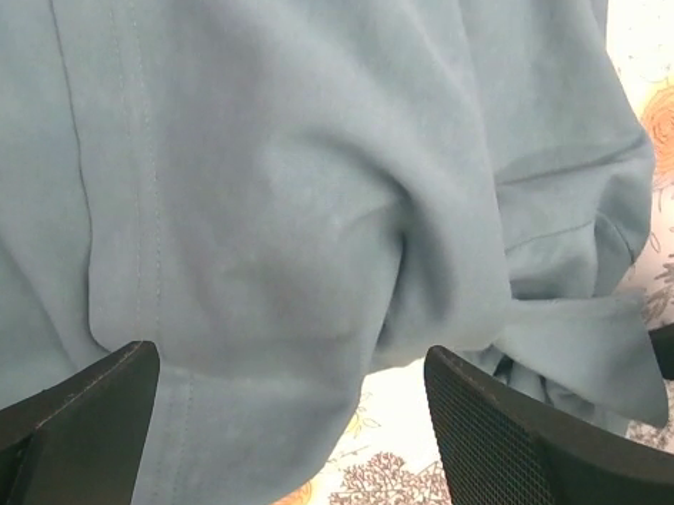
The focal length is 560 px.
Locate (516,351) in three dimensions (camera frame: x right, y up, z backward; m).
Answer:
(0.071, -0.040, -0.226)

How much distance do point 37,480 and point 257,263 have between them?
0.355ft

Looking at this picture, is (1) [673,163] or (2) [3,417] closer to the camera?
(2) [3,417]

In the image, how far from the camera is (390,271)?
191 mm

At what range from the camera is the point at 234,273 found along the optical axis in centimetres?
18.3

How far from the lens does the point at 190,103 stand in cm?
17.7

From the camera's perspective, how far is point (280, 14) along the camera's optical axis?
0.170 metres

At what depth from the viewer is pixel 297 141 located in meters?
0.171

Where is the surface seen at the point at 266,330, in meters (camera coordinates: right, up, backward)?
(-0.024, -0.027, -0.188)

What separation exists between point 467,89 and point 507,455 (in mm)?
132

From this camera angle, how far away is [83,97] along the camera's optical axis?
17.5cm

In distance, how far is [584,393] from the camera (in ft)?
0.802

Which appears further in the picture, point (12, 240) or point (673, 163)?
point (673, 163)

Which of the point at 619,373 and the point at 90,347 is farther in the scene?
the point at 619,373

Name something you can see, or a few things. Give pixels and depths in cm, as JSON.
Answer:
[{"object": "cloth", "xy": [262, 171], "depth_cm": 17.3}]

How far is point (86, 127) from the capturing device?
17.6 cm

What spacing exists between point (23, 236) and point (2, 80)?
49mm

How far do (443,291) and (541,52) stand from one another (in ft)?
0.345
